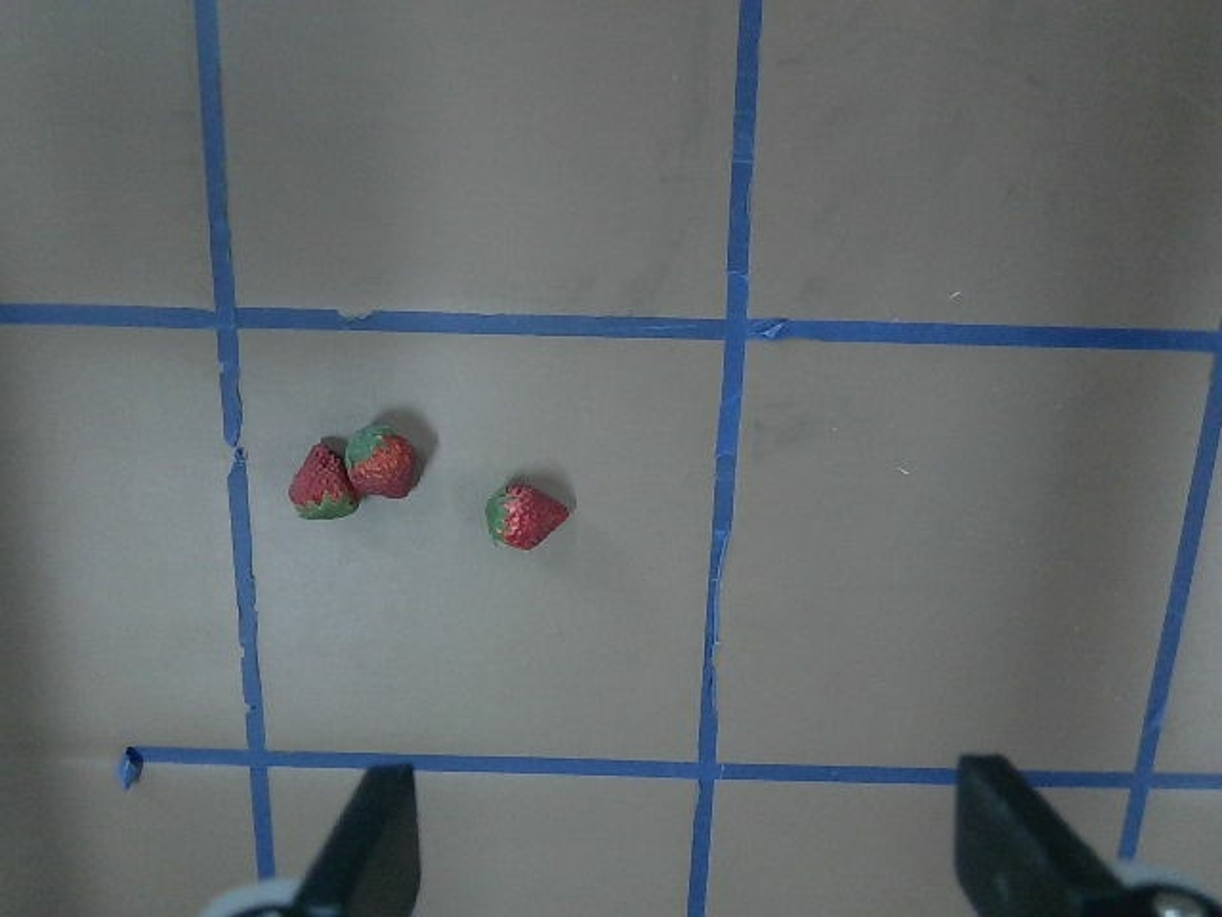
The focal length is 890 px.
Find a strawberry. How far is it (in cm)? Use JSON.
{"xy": [319, 491], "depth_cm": 41.2}
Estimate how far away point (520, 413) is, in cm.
43.1
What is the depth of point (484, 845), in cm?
49.0
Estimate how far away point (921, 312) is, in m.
0.417
